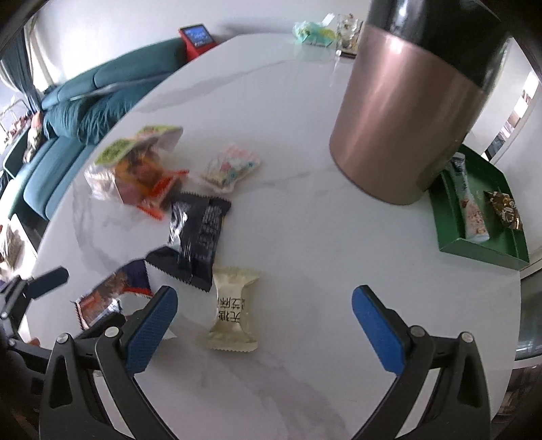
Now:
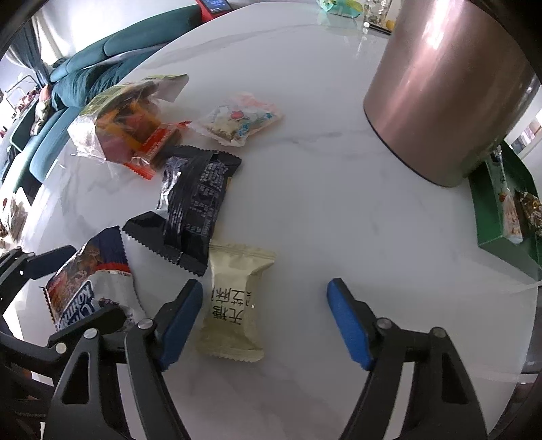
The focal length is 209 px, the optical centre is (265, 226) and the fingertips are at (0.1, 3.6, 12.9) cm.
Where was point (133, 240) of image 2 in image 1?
[154, 268]
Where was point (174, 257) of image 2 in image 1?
[186, 279]
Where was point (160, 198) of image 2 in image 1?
[170, 234]
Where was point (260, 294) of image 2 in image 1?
[252, 301]
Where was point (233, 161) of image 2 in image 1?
[225, 205]
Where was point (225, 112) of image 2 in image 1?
[216, 164]
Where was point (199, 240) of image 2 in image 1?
[204, 265]
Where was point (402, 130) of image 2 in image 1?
[359, 164]
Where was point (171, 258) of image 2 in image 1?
[184, 279]
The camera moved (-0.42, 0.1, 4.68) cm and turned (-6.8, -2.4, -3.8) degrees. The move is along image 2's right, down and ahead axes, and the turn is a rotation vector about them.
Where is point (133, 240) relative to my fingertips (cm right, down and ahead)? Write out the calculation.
In image 1: (154, 268)
Lens distortion: too large to triangulate
Depth ~ 13.0 cm
Right of the camera ~ -9.6 cm
Down from the camera ~ 1.1 cm
Offset = (right, down, depth) - fingertips = (-9.6, 1.1, 13.0) - (0.1, 3.6, 12.9) = (-9.7, -2.5, 0.1) cm
Between the fingers? no
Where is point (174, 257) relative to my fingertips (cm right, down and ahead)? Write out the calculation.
In image 1: (186, 279)
Lens distortion: small
Without the rotation = (186, 279) rotated by (6.8, 2.4, 3.8) degrees = (195, 248)
Disparity in x = 195 - 174 = 21 px
Pixels from centre = 195 - 265 = -70 px
Depth = (focal length * move right - pixels from centre * move ahead) / disparity = (209 * (-0.42) - (-70) * 4.68) / 21 = (-87.78 - (-327.6)) / 21 = 239.82 / 21 = 11.4 cm
Right of the camera ~ -5.4 cm
Down from the camera ~ 1.9 cm
Offset = (right, down, depth) - fingertips = (-5.4, 1.9, 11.4) - (0.1, 3.6, 12.9) = (-5.5, -1.7, -1.5) cm
Between the fingers? no
